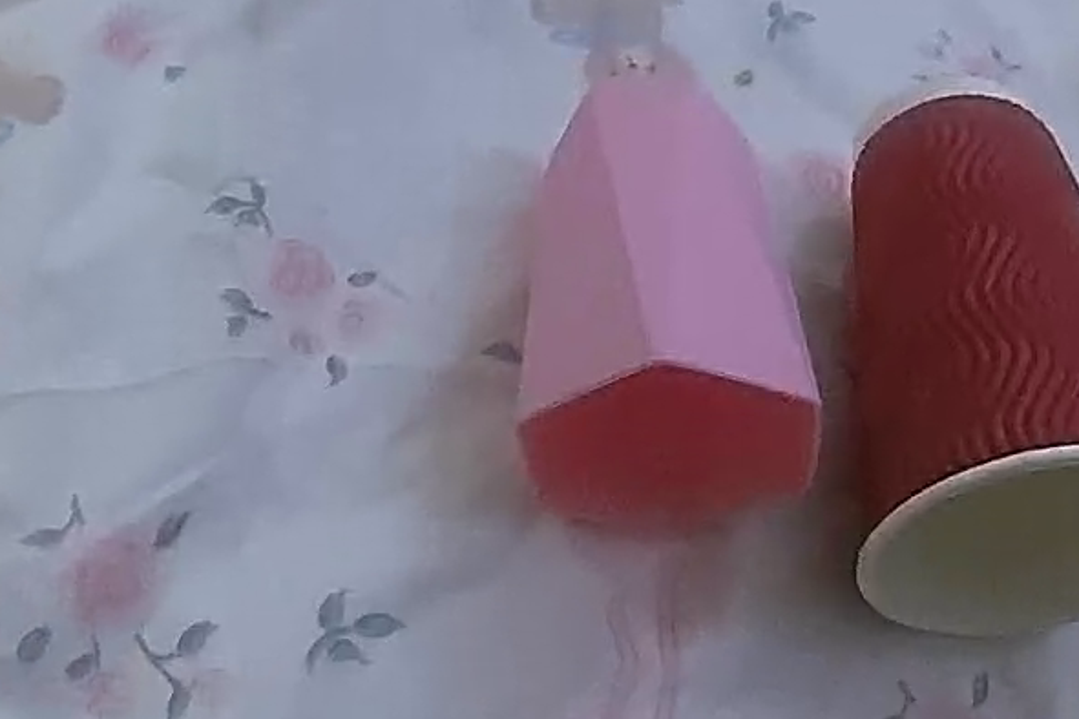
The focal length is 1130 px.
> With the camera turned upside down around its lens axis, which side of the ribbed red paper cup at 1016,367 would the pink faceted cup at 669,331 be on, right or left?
right
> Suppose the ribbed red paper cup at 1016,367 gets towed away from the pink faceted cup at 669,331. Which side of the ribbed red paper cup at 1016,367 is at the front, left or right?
right
